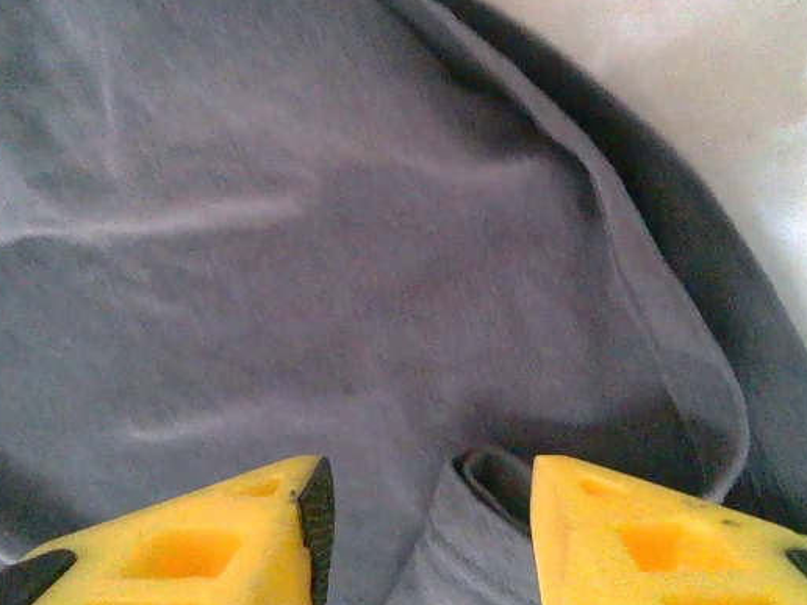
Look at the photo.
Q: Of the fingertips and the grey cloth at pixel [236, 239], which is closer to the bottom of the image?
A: the fingertips
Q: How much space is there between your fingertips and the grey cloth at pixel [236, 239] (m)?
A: about 0.110 m
